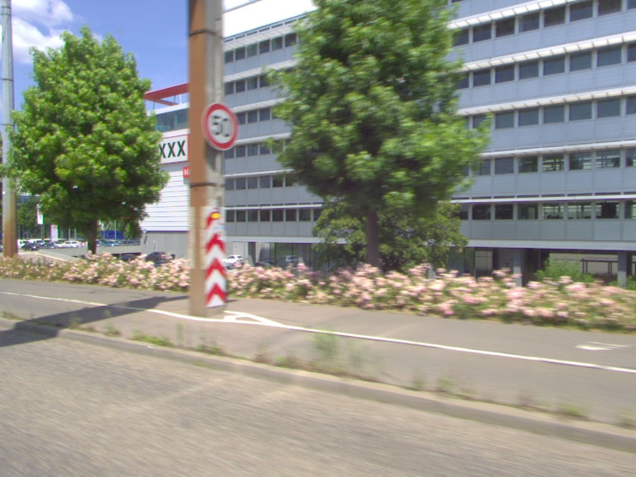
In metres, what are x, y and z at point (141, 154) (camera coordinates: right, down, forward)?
(-5.46, -2.53, 15.56)

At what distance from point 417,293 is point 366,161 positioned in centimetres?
230

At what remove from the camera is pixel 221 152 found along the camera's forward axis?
26.6 ft

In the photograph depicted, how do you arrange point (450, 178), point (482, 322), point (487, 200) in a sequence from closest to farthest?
point (482, 322), point (450, 178), point (487, 200)

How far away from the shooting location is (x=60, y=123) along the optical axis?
49.4ft

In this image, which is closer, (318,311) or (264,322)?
(264,322)

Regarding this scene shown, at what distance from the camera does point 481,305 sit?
7.35 m

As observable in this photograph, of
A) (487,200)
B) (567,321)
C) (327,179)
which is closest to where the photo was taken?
(567,321)

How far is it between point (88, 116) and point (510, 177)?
2987 centimetres

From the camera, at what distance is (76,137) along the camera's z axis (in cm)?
1498

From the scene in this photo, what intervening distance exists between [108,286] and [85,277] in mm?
1189

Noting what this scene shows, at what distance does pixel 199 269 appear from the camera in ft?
26.9

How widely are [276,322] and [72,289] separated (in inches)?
295

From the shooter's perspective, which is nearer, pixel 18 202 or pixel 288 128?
pixel 288 128

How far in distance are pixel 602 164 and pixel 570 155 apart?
2267 mm

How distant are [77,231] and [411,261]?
1754cm

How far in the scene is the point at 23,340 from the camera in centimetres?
783

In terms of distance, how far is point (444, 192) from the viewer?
355 inches

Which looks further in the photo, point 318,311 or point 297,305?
point 297,305

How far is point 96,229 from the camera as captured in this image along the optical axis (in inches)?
663

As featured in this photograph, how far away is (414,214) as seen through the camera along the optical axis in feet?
29.5

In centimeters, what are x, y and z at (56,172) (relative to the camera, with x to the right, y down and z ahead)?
(-773, -190, 1512)

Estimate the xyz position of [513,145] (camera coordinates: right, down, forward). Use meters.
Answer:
(14.94, -6.82, 35.49)
